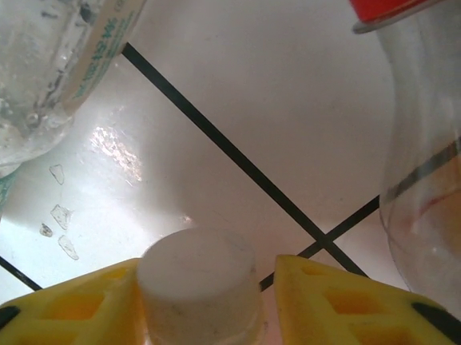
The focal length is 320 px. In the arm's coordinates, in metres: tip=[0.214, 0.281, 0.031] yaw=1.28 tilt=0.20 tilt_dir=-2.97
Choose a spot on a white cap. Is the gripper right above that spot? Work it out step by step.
White cap: pixel (197, 277)
Where the gripper would land: (212, 273)
Error right in the picture ≈ -0.004 m
Error up in the picture ≈ 0.000 m
Picture right, in the arm's axes = (cos(yaw), sin(yaw)) = (cos(1.28), sin(1.28)) = (0.287, 0.958)
Picture up, in the arm's axes = (-sin(yaw), cos(yaw)) = (-0.958, 0.287)
Move = error right * picture right + error up * picture up = -0.004 * (0.287, 0.958) + 0.000 * (-0.958, 0.287) = (-0.001, -0.004) m
Target = tip + move = (0.214, 0.281) + (-0.001, -0.004) = (0.213, 0.277) m
Length of the move = sqrt((-0.001)^2 + (-0.004)^2) = 0.004 m
Lined up (within 0.02 m)? 0.004 < 0.02, so yes
